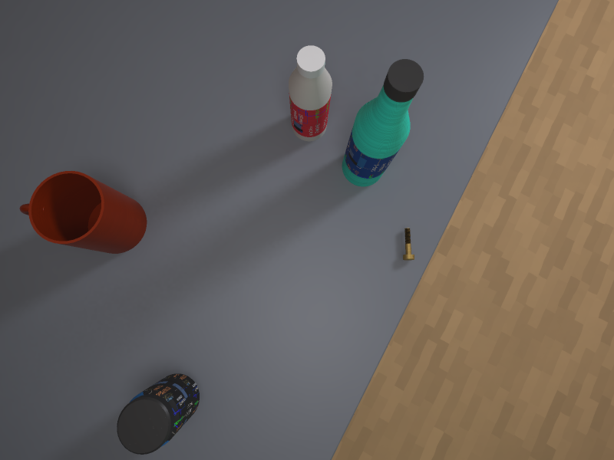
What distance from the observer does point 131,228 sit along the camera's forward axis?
479 mm

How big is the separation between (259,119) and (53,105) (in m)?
0.305

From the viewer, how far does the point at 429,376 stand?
1.120 m

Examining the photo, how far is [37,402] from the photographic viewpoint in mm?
482

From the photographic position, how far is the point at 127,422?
0.380 metres

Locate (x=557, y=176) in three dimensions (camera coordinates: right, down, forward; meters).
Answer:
(0.827, -0.176, 1.223)

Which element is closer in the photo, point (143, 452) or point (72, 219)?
point (143, 452)

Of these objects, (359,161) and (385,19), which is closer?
(359,161)

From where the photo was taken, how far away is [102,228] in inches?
16.43

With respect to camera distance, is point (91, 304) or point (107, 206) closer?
point (107, 206)

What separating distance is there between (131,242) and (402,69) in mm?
397

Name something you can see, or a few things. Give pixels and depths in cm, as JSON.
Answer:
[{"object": "bottle", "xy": [382, 125], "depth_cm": 36.3}, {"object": "mug", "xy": [79, 210], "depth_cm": 49.2}, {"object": "jar", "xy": [157, 414], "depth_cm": 38.2}]

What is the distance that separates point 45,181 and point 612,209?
1509mm

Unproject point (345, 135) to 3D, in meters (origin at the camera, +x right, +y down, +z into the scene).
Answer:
(0.057, -0.139, 0.543)

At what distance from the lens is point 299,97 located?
16.87 inches

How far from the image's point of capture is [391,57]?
0.563 meters

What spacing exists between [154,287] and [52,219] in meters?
0.147

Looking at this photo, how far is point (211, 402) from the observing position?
1.586 ft
